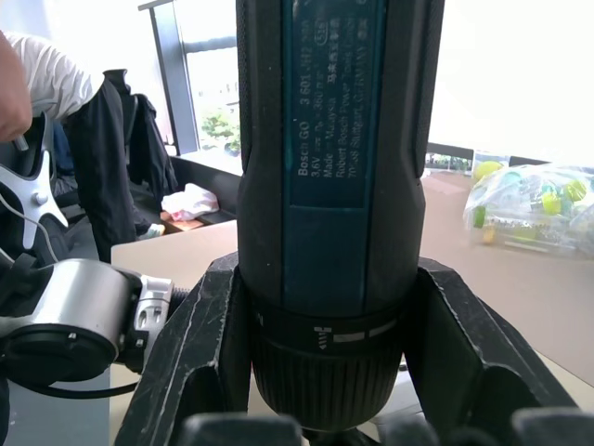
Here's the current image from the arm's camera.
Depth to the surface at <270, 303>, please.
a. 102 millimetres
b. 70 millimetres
b
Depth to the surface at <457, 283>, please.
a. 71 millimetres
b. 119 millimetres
a
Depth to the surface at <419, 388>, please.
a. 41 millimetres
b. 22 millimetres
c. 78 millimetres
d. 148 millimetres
c
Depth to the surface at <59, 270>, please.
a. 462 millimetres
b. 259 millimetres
b
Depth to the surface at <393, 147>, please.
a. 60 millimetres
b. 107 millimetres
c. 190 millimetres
a
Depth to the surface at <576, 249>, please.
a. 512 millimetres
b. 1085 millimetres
a
